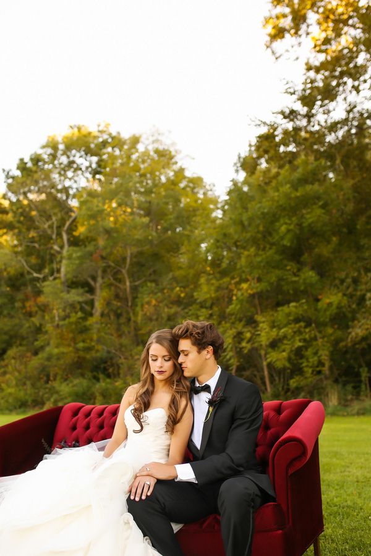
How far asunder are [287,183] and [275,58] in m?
3.05

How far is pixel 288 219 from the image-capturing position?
1463 centimetres

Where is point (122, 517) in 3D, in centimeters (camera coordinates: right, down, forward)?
(-34, 129, 316)

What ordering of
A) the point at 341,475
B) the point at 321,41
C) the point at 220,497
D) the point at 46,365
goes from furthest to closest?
the point at 46,365
the point at 321,41
the point at 341,475
the point at 220,497

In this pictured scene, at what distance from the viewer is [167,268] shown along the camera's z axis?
776 inches

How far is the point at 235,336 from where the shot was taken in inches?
626

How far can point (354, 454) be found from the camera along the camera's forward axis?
8.32 meters

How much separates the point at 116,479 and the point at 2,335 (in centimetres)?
1900

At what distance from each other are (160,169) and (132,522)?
19553 millimetres

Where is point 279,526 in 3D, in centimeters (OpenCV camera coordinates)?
(53, 139, 329)

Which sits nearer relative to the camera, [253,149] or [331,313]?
[331,313]

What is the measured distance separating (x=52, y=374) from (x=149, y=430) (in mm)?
16203

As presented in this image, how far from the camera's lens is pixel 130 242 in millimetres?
19500

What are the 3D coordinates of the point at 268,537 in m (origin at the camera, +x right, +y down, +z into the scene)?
(0.46, 1.43, 3.25)

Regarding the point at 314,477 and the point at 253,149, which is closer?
the point at 314,477

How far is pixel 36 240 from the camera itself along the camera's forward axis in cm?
2234

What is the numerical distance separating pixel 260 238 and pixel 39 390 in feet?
29.8

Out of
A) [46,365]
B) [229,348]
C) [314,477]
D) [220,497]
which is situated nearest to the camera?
[220,497]

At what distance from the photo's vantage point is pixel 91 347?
1938cm

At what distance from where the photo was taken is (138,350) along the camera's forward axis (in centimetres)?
1836

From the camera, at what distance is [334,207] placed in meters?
14.7

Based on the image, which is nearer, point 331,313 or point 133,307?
point 331,313

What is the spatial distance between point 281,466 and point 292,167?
1280 cm
